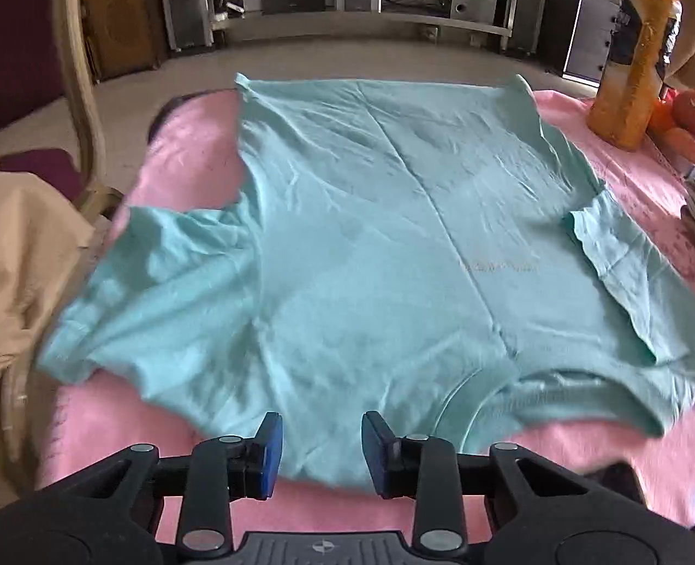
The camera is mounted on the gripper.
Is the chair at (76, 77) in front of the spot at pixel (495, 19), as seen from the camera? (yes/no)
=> yes
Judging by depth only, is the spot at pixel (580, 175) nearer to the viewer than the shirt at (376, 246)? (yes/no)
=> no
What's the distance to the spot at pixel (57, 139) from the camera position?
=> 127.7cm
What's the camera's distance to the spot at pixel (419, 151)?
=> 36.4cm
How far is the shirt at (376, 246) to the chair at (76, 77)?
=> 34.9cm
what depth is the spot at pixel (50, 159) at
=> 30.8cm
